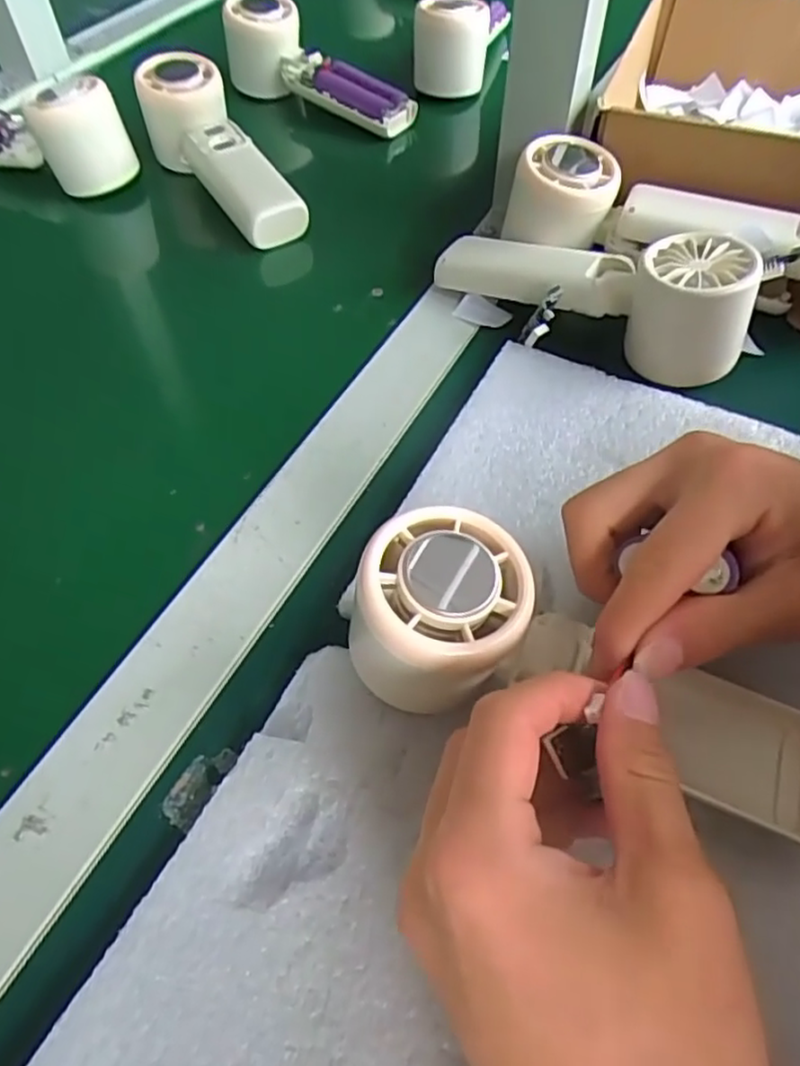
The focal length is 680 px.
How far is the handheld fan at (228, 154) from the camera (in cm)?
45.6
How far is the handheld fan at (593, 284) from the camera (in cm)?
34.7
